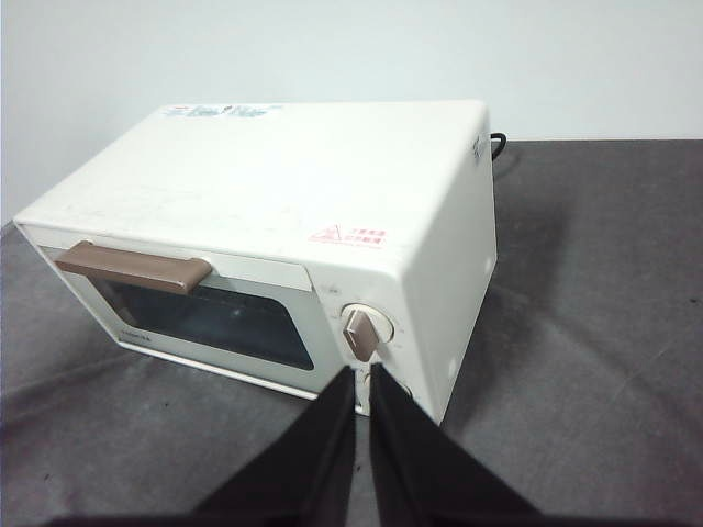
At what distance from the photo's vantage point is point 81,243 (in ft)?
1.287

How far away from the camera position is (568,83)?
630 millimetres

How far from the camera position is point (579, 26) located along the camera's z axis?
58.0 cm

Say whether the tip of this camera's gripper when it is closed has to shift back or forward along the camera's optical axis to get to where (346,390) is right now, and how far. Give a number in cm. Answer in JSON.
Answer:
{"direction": "back", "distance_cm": 1.8}

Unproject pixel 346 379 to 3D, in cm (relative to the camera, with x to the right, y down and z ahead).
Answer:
(-0.3, 2.6, 11.1)

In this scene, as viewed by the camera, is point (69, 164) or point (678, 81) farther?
point (69, 164)

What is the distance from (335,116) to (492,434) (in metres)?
0.296

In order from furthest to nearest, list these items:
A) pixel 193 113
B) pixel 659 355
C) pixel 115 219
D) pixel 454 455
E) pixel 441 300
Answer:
pixel 193 113, pixel 659 355, pixel 115 219, pixel 441 300, pixel 454 455

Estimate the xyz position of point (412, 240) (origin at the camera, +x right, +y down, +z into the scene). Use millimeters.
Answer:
(30, -12, 287)

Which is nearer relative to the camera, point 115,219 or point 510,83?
point 115,219

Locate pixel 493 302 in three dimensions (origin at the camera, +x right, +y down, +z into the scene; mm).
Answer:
(134, 41, 500)

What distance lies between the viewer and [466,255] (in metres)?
0.379

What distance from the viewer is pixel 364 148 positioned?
1.244 feet

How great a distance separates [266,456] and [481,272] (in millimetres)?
379

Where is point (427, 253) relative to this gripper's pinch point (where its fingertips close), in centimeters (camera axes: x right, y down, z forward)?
(4.0, -3.5, 17.6)

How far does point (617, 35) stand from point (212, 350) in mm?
563

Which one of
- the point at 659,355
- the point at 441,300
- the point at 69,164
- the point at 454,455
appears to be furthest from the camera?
the point at 69,164

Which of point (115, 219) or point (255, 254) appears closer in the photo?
point (255, 254)

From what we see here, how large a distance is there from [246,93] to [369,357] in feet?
2.005

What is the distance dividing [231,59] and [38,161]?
0.669m

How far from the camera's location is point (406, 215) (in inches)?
12.01

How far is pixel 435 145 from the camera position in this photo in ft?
1.181

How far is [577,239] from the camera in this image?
0.540 meters

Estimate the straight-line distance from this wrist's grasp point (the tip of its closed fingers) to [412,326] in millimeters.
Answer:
179

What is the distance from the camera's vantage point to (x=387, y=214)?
1.020ft

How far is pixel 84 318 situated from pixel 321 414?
62.8 cm

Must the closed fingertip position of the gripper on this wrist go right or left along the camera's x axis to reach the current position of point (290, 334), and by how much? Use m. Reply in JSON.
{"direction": "left", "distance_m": 0.054}
